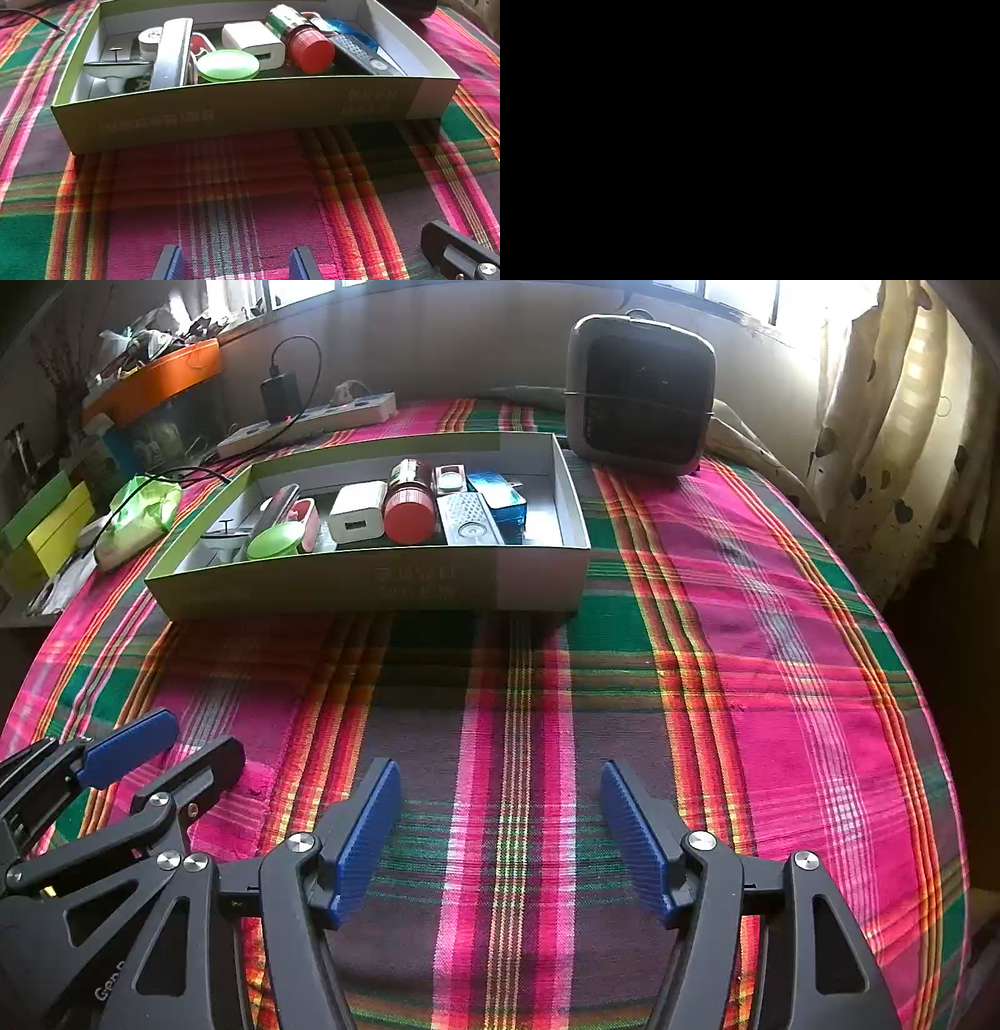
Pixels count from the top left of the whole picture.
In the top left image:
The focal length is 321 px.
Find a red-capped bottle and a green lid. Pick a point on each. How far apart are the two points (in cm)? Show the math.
Red-capped bottle: at (303, 41), depth ≈ 19.1 cm
Green lid: at (227, 64), depth ≈ 15.9 cm
Gap in the image plane ≈ 5.6 cm
Depth gap = 19.1 − 15.9 = 3.2 cm
Straight-line distance = √(gap in the image plane² + depth gap²) = √(5.6² + 3.2²) = 6.4 cm
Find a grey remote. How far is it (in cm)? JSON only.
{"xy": [363, 57], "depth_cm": 18.7}
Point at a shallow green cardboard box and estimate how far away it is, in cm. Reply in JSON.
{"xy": [246, 112], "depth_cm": 15.9}
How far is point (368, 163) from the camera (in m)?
0.161
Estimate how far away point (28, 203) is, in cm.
14.2
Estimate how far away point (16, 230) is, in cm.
13.1
